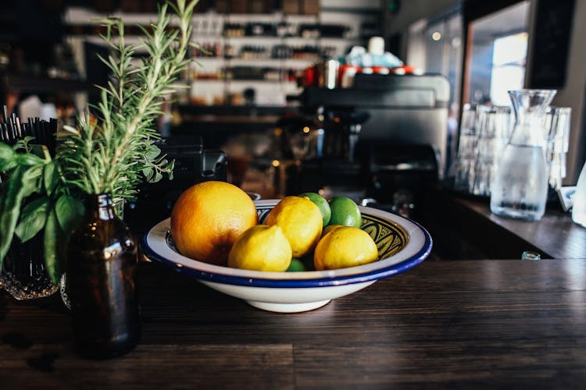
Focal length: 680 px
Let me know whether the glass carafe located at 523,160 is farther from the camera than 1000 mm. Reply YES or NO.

YES

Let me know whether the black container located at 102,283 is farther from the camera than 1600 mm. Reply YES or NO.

NO

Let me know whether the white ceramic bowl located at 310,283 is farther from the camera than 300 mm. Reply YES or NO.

YES

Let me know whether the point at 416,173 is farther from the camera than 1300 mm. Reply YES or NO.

YES

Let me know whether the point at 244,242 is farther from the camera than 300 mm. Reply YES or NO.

YES

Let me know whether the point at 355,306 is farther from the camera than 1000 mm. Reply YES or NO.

NO

